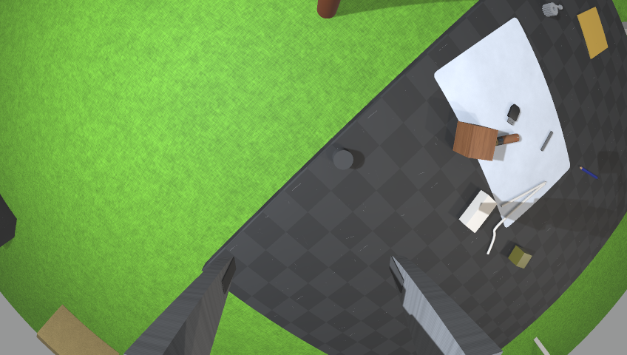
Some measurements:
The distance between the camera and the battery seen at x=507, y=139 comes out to 38 cm.
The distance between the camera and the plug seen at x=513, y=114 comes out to 37 cm.
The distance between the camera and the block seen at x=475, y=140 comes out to 35 cm.
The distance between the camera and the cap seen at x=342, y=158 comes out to 38 cm.
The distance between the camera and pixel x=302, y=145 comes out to 130 cm.
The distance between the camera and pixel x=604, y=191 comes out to 43 cm.
